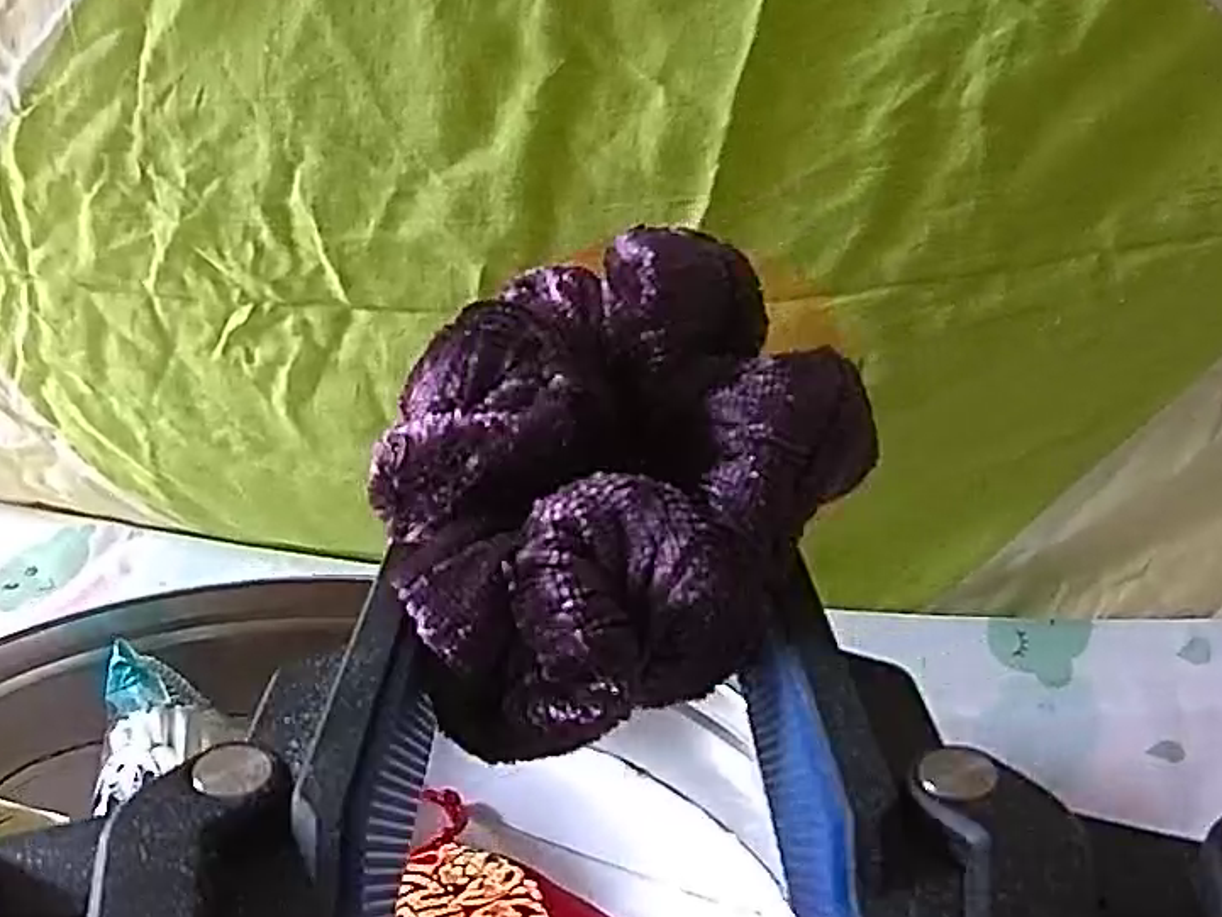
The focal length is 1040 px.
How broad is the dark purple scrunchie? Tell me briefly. Around 5.6 cm, I'd say.
